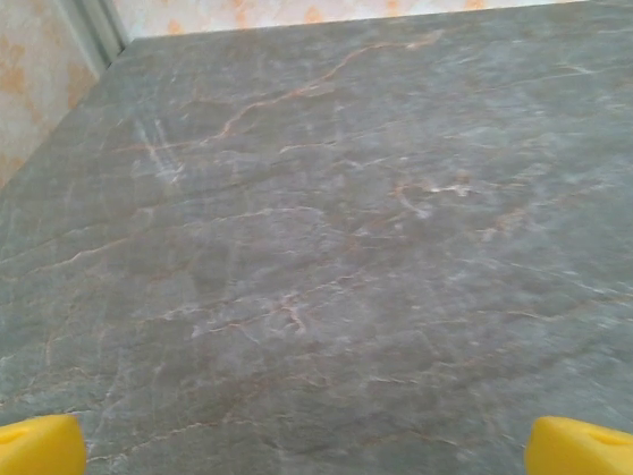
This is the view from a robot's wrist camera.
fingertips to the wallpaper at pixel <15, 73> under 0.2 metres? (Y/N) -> N
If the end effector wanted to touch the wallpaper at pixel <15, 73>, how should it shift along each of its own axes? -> left 0.247 metres, up 0.062 metres, forward 0.340 metres
